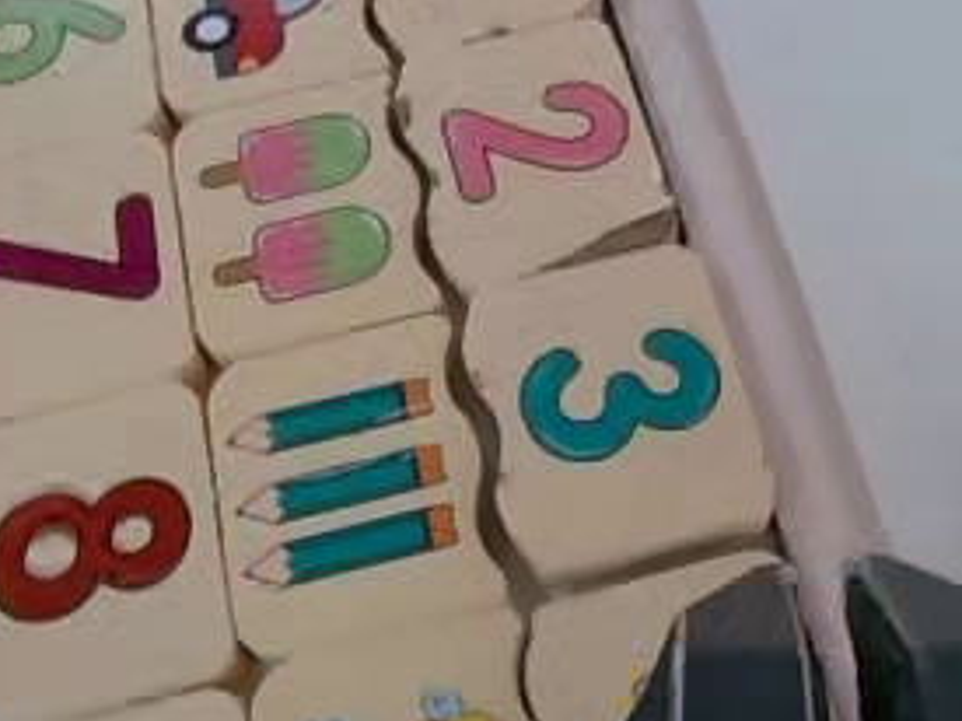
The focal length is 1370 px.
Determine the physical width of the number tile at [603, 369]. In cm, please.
2.6 centimeters
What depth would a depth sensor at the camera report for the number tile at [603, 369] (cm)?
14.5 centimeters
